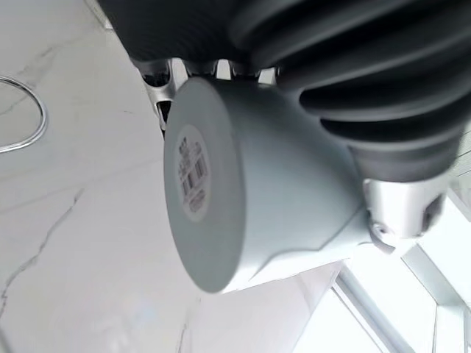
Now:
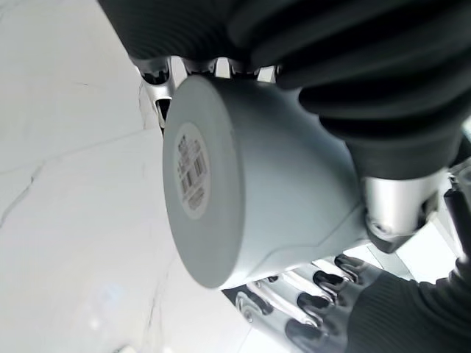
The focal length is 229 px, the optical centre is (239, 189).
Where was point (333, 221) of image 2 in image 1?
moved
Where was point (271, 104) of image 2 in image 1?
on the gripper
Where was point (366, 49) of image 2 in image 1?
on the gripper
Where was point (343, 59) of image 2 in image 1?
on the gripper
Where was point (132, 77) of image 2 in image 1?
hidden
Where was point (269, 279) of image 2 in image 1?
hidden
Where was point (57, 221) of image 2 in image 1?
[96, 240]
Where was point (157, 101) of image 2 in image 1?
on the gripper
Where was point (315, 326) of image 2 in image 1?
out of view
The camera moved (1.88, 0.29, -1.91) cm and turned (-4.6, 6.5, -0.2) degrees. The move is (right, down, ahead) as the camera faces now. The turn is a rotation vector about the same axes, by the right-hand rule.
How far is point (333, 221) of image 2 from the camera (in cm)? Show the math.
Match in image 1: it moved, so can't triangulate
Estimated depth ≈ 8.3 cm
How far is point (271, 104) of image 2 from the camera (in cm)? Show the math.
Match in image 1: it moves with the camera, so can't triangulate
Estimated depth ≈ 7.9 cm
